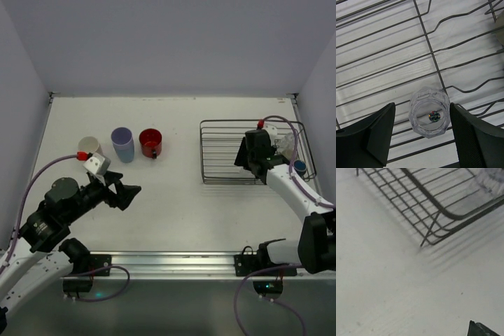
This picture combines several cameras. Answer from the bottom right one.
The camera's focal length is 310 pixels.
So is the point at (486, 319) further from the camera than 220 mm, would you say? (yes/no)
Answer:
Yes.
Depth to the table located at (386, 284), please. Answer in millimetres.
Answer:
Roughly 444 mm.
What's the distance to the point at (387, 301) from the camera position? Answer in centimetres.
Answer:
Roughly 42.9 cm.
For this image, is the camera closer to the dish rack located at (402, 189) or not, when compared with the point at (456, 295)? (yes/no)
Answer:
No.
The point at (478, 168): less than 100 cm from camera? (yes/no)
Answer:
Yes.
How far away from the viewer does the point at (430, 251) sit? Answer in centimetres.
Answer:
Roughly 50.4 cm.
